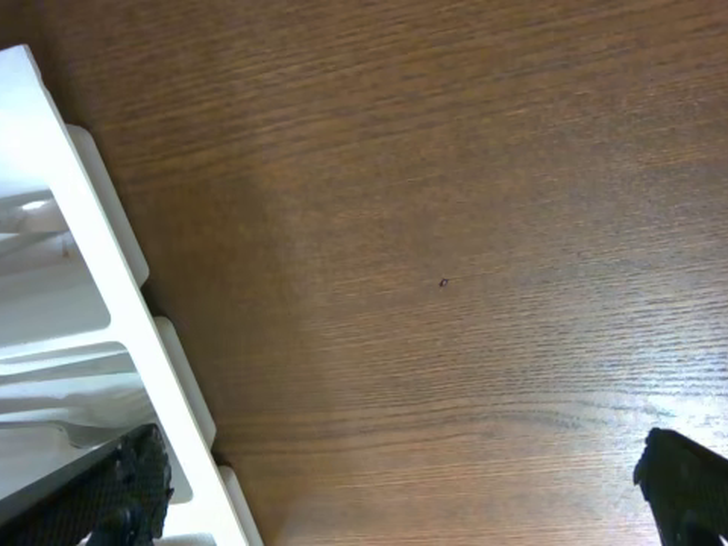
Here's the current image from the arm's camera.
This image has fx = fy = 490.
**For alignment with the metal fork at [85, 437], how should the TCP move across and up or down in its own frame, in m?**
0.196 meters to the left / 0.146 meters down

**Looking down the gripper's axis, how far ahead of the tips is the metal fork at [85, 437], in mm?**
Roughly 156 millimeters

